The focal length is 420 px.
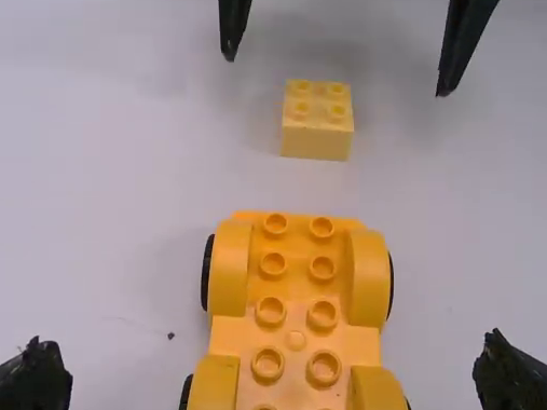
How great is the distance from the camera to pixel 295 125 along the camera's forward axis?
189 millimetres

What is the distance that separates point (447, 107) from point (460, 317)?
0.127 meters

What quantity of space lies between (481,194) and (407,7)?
0.177 metres

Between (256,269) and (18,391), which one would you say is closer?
(18,391)

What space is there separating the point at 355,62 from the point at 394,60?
0.082 ft

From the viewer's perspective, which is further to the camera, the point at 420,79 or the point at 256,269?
the point at 420,79

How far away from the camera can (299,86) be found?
0.679 feet

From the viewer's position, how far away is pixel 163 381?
135 millimetres

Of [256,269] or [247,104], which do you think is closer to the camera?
[256,269]

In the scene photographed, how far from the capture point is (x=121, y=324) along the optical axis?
146mm

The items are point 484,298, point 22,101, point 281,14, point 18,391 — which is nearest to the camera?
point 18,391

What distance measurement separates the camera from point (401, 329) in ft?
0.498

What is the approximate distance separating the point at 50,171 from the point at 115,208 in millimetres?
39

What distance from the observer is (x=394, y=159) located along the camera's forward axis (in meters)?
0.206

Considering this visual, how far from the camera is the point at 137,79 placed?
0.233 meters

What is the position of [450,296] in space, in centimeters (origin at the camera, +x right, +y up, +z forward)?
(6.8, -3.5, 16.2)

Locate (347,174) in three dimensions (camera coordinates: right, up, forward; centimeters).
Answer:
(3.5, 1.4, 19.8)

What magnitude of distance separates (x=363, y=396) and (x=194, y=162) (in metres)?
0.127

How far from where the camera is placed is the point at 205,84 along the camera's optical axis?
0.234 m

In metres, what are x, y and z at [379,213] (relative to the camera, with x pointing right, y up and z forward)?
(0.046, -0.004, 0.185)

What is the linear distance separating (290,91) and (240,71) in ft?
0.173

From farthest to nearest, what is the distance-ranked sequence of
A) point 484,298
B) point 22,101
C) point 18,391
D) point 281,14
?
point 281,14 > point 22,101 > point 484,298 > point 18,391

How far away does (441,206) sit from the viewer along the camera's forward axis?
7.46 inches
